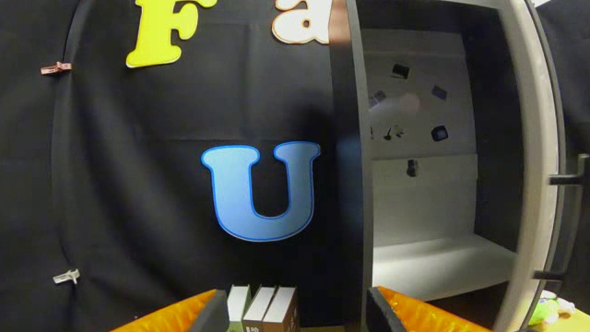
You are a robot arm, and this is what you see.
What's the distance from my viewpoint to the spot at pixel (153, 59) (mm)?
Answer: 723 mm.
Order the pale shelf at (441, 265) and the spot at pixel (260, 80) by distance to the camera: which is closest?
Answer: The pale shelf at (441, 265).
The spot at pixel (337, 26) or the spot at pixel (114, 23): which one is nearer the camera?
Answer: The spot at pixel (337, 26).
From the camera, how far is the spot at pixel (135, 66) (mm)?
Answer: 717 mm.
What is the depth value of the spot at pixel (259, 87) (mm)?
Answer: 774 mm.
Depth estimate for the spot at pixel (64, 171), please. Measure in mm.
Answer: 649 mm.
